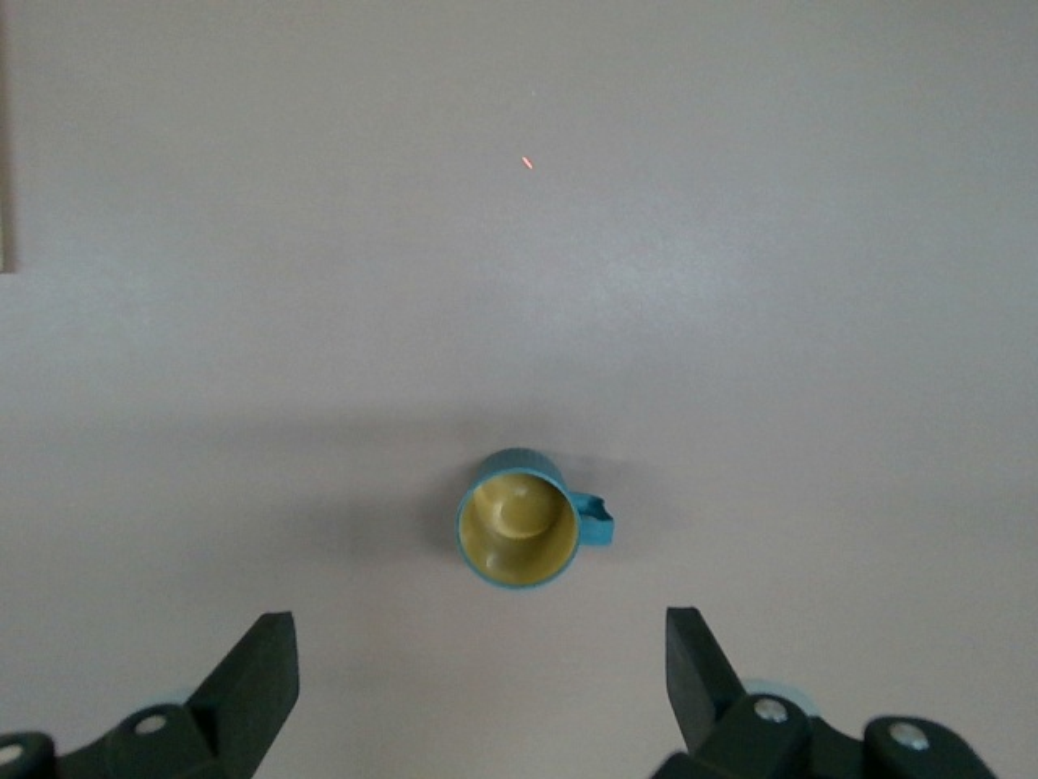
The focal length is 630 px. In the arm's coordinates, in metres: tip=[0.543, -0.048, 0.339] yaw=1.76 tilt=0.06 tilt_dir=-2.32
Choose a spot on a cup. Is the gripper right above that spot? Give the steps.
Cup: pixel (521, 521)
Spot straight below the gripper: (520, 436)
Offset right in the picture ≈ 0.000 m
Offset up in the picture ≈ -0.069 m
Picture right, in the arm's axes = (cos(yaw), sin(yaw)) = (cos(1.76), sin(1.76)) = (-0.188, 0.982)
Picture up, in the arm's axes = (-sin(yaw), cos(yaw)) = (-0.982, -0.188)
Move = offset right × picture right + offset up × picture up = 0.000 × (-0.188, 0.982) + (-0.069) × (-0.982, -0.188) = (0.068, 0.013) m
New position = tip + move = (0.543, -0.048) + (0.068, 0.013) = (0.611, -0.035) m
Distance to move = √(0.068² + 0.013²) = 0.069 m
Lined up (within 0.02 m)? 0.069 ≥ 0.02, so no
